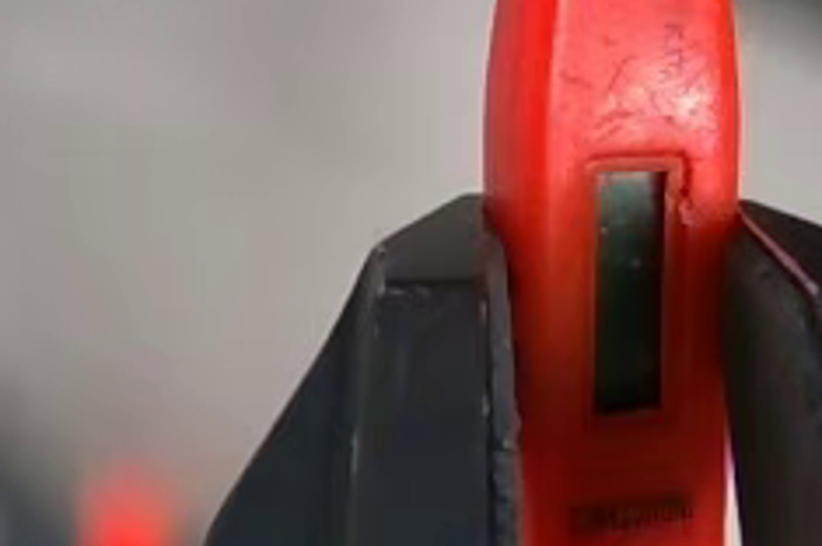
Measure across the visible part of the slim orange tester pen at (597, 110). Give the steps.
Real size ≈ 1.7 cm
Opposite edges: (487, 110), (736, 110)
Size in pixels = 736 - 487 = 249 px
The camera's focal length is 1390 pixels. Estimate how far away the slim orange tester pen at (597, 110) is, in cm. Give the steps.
Distance from the camera = focal length * real size / size in pixels = 1390 * 1.7 / 249 = 9.5 cm
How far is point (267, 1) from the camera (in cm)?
18.2
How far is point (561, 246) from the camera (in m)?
0.09
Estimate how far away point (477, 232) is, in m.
0.09
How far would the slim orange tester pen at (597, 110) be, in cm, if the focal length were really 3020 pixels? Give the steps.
Distance from the camera = focal length * real size / size in pixels = 3020 * 1.7 / 249 = 20.6 cm
